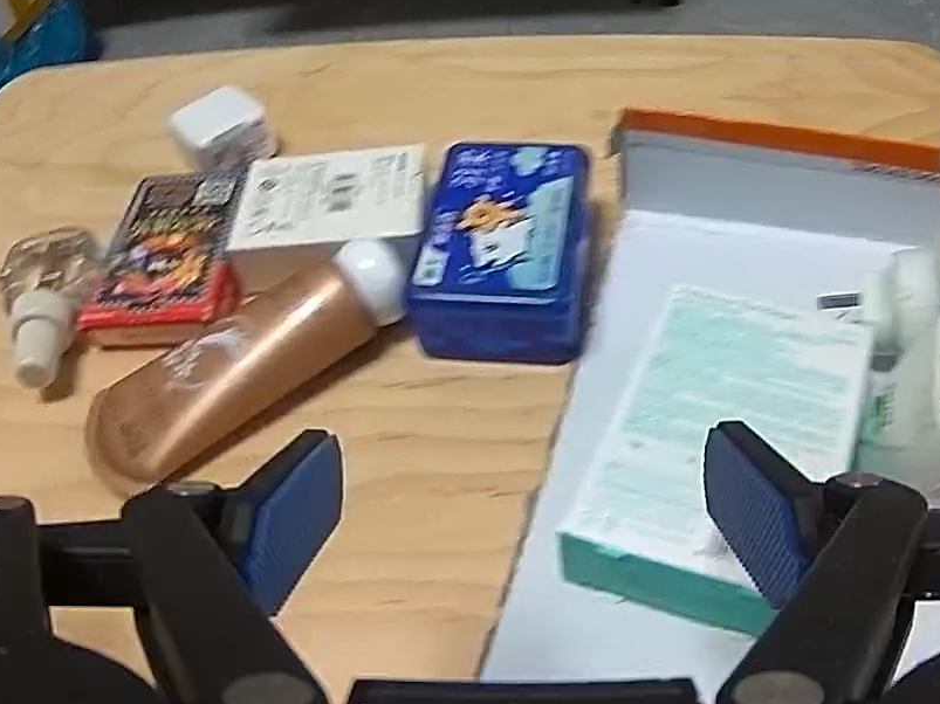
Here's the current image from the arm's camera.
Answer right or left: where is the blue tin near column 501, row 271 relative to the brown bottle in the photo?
right
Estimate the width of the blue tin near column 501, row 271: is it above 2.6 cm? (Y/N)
Y
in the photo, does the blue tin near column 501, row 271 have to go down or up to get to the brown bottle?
down
